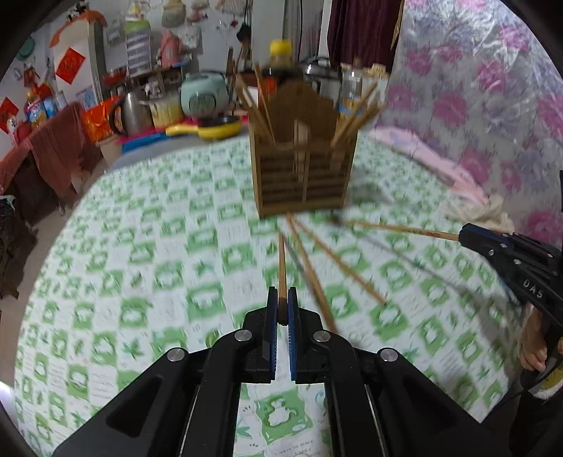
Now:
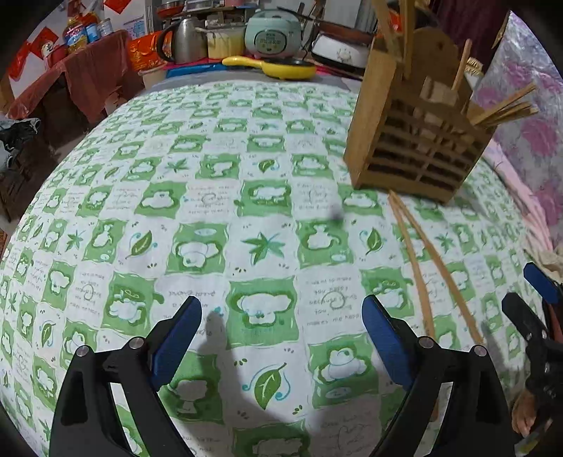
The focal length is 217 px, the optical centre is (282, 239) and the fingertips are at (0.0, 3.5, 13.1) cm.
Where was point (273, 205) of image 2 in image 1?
[207, 244]
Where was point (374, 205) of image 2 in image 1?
[274, 226]
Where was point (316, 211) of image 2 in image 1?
[233, 240]
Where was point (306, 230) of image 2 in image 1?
[226, 254]
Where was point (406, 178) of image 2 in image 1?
[296, 201]
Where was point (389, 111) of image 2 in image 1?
[260, 165]
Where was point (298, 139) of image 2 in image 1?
[222, 195]
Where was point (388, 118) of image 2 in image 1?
[262, 170]
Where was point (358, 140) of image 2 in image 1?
[255, 187]
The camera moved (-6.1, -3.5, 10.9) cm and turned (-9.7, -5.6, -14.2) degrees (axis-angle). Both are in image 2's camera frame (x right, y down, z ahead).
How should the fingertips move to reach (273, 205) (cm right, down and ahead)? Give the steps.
Same point in image 1: (207, 244)
Lens distortion: too large to triangulate
Depth ≈ 17.9 cm
Right of the camera = (x - centre x) · depth / focal length = (273 - 282) · 17.9 / 217 = -0.7 cm
Down from the camera = (y - centre y) · depth / focal length = (205 - 239) · 17.9 / 217 = -2.8 cm
Offset = (right, down, depth) - fingertips = (-0.7, -2.8, 17.9) - (0.0, 3.5, 13.1) = (-0.7, -6.3, 4.8) cm
Between the fingers? no
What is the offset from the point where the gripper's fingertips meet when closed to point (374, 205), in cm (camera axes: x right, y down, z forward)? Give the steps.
Same point in image 1: (274, 226)
Lens distortion: too large to triangulate
Depth ≈ 19.6 cm
Right of the camera ≈ 9.0 cm
Down from the camera ≈ -3.3 cm
Offset = (right, down, depth) - fingertips = (9.0, -3.3, 19.6) - (0.0, 3.5, 13.1) = (9.0, -6.8, 6.5) cm
Between the fingers? no
